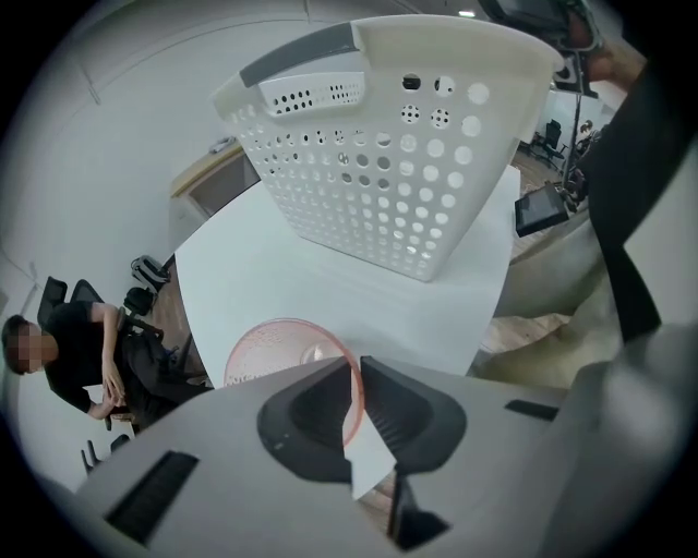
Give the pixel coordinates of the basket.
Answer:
[404,162]

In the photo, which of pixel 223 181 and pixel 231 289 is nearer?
pixel 231 289

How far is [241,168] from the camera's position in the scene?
1.64m

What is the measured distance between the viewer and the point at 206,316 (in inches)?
9.15

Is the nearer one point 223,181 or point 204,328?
point 204,328

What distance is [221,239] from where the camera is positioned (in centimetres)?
31.5

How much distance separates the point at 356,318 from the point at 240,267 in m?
0.23

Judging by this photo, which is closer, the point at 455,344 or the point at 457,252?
the point at 455,344

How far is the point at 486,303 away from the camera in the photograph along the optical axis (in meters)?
0.20

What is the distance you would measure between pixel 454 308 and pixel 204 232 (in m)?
0.57

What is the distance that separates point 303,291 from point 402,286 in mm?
145

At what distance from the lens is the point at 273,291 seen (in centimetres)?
24.1

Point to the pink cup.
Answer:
[274,352]

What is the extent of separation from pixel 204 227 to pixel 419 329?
0.55 meters

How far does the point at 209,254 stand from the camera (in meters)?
0.30

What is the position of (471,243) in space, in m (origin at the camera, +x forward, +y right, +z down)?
(0.259, 0.219, -0.063)

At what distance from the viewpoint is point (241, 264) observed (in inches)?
10.77

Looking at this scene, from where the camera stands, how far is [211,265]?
0.28 metres

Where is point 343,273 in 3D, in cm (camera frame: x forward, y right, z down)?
(24.6, -1.4, -0.8)
